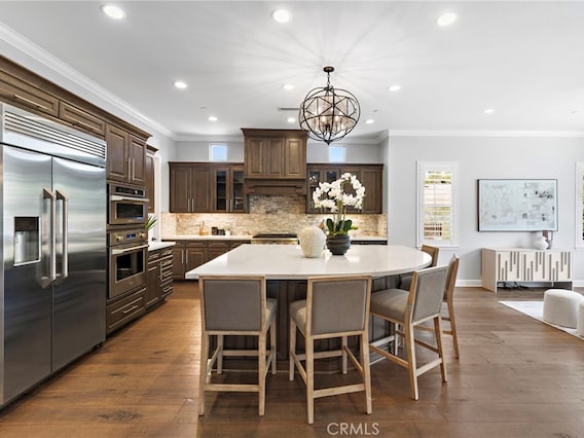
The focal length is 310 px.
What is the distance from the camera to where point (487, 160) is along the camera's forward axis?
562cm

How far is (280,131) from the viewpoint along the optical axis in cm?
568

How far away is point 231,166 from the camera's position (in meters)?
6.21

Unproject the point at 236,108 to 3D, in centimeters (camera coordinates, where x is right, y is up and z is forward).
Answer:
(-82, 167, 466)

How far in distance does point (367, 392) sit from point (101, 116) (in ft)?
11.3

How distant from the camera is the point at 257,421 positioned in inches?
77.7

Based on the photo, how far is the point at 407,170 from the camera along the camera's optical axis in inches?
224

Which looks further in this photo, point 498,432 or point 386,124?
point 386,124

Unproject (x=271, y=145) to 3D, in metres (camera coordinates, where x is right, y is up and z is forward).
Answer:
(-0.36, 1.37, 5.74)

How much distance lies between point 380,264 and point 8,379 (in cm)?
268

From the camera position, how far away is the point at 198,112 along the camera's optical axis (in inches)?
193

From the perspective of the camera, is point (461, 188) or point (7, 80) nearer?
point (7, 80)

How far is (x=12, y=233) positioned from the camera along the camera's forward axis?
6.83 ft

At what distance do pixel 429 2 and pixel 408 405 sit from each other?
2.92 meters

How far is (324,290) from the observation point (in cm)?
188

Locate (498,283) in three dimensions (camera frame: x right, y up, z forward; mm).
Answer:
(3841, -1195, 5539)

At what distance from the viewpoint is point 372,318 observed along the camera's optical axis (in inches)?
106

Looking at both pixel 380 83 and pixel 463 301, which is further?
pixel 463 301

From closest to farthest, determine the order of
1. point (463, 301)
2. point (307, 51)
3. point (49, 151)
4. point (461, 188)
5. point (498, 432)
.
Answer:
1. point (498, 432)
2. point (49, 151)
3. point (307, 51)
4. point (463, 301)
5. point (461, 188)

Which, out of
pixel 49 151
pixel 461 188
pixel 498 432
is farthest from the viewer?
pixel 461 188

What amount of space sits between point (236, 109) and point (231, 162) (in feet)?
5.39

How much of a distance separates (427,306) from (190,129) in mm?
5267

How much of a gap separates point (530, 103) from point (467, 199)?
192 cm
